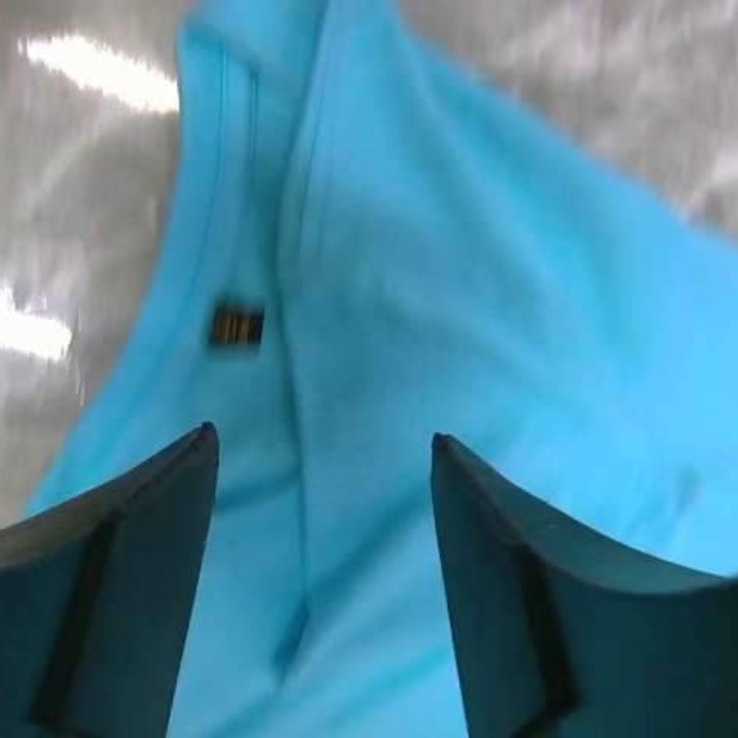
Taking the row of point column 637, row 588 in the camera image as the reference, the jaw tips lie above it.
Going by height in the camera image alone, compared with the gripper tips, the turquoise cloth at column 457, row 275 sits higher.
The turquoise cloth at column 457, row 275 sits 8 cm from the gripper's fingertips.
